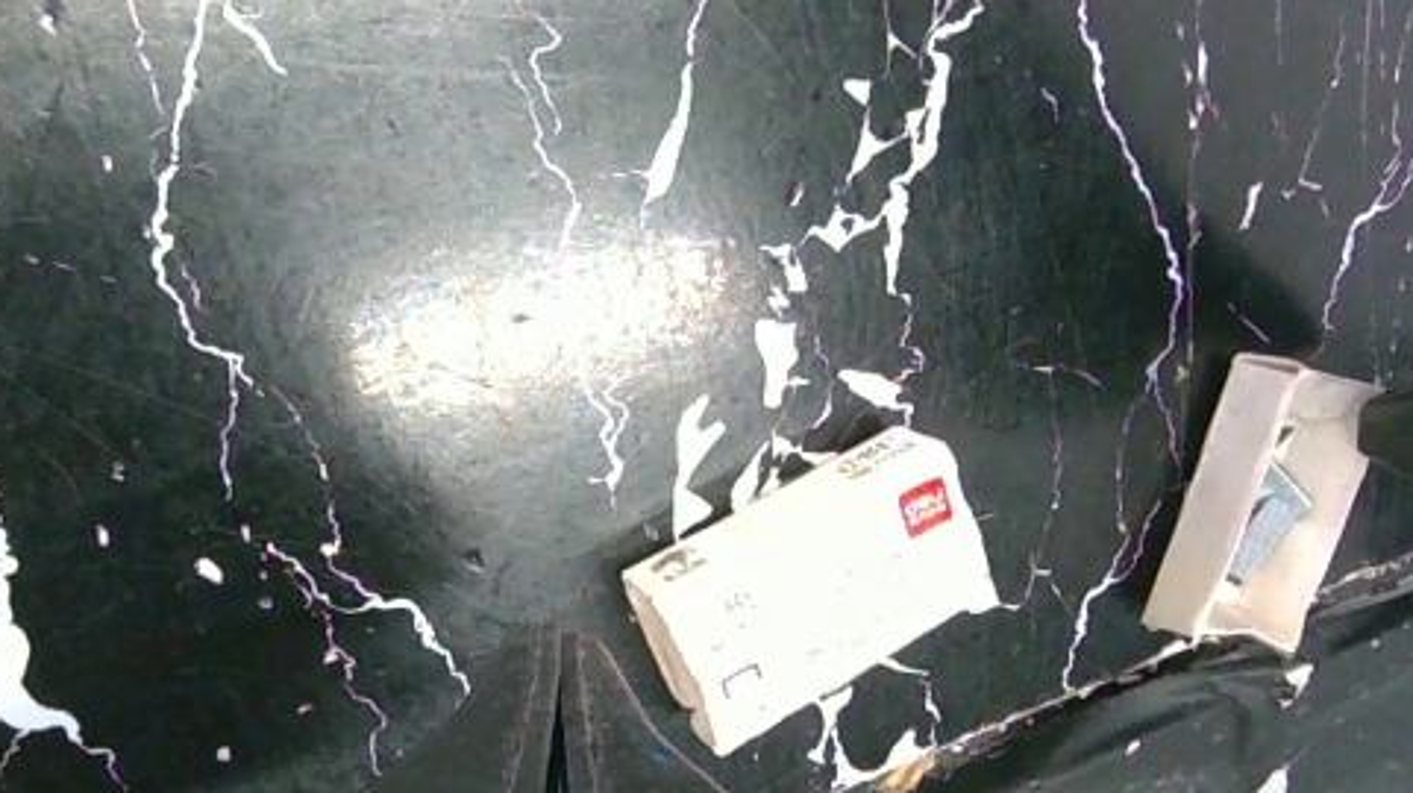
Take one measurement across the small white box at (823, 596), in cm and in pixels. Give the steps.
True span ≈ 3.3 cm
Edge pixels: (768, 493), (863, 669)
Span in pixels = √((863 - 768)² + (669 - 493)²) = 200 px
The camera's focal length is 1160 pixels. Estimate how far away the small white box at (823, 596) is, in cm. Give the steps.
Distance = focal length × true span / span in pixels = 1160 × 3.3 / 200 = 19.1 cm
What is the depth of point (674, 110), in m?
0.167
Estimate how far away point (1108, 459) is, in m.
0.217
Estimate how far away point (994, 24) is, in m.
0.180
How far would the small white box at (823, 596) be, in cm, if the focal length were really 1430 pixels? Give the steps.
Distance = focal length × true span / span in pixels = 1430 × 3.3 / 200 = 23.6 cm
